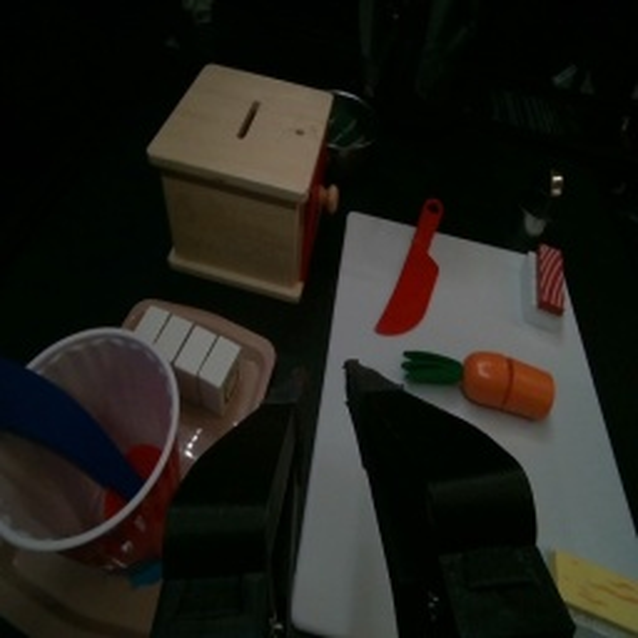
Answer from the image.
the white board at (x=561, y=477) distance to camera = 34.5 centimeters
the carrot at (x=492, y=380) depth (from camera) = 35.0 centimeters
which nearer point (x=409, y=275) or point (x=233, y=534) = point (x=233, y=534)
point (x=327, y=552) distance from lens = 29.6 centimeters
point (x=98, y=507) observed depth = 27.6 centimeters
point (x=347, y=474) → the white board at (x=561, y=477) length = 19.3 centimeters
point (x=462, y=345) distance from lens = 40.6 centimeters
